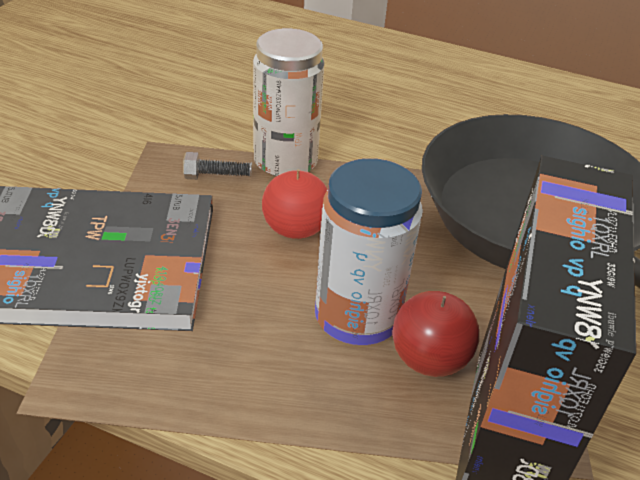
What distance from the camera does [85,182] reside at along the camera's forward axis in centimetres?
76.4

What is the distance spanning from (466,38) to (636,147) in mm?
2376

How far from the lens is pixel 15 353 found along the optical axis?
0.594 m

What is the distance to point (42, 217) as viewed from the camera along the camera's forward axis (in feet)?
2.251

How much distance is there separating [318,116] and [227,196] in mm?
125

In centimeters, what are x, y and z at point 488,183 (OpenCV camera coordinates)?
(18.2, -6.1, 79.4)

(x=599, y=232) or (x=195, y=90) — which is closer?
(x=599, y=232)

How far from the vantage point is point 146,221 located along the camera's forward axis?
0.690 meters

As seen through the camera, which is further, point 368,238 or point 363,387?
point 363,387

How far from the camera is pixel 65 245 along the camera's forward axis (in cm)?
66.0

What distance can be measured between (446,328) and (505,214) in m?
0.237

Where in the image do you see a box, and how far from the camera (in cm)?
(555, 328), 37.0 cm

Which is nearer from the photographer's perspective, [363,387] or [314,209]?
[363,387]

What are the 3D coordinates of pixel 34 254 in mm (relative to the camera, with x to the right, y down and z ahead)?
(-252, 13, 649)

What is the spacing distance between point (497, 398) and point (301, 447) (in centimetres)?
18.5

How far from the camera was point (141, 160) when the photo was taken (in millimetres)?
796

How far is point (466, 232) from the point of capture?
2.235 feet

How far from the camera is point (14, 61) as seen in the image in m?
0.939
